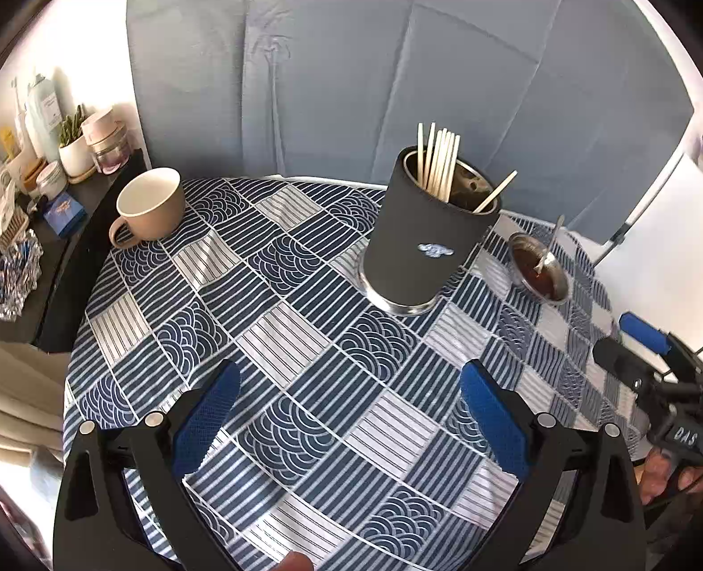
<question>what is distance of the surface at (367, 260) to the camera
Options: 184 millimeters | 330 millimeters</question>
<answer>330 millimeters</answer>
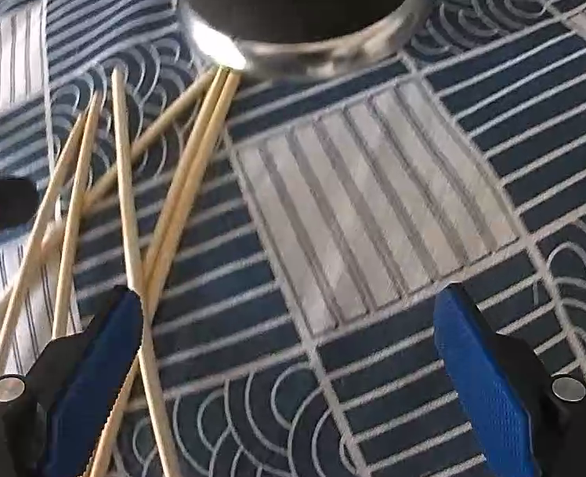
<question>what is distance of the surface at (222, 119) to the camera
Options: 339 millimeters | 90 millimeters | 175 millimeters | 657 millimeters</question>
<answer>175 millimeters</answer>
